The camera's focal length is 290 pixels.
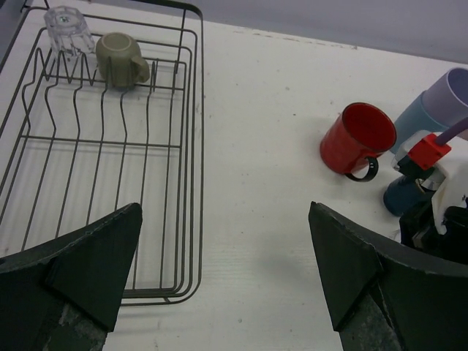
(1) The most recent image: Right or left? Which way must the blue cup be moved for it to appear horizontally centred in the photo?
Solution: left
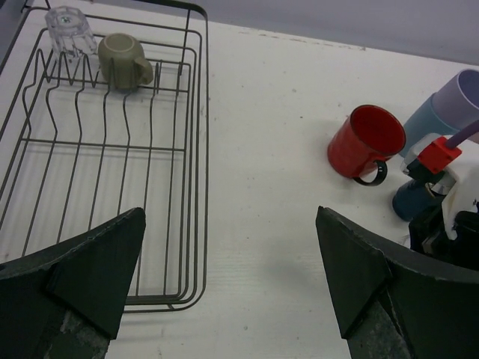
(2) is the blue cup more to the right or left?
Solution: right
